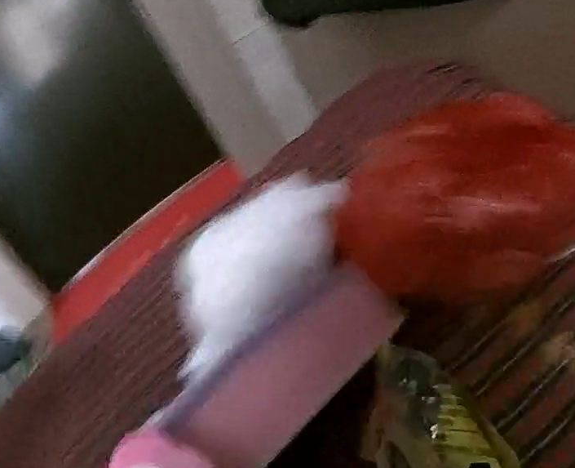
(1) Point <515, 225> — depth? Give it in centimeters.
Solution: 12.6 cm
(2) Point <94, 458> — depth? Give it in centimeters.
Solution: 24.1 cm
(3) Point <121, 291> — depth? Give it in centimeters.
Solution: 38.5 cm
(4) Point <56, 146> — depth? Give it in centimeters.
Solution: 196.3 cm
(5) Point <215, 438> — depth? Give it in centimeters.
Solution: 12.0 cm
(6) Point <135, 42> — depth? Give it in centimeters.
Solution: 191.8 cm
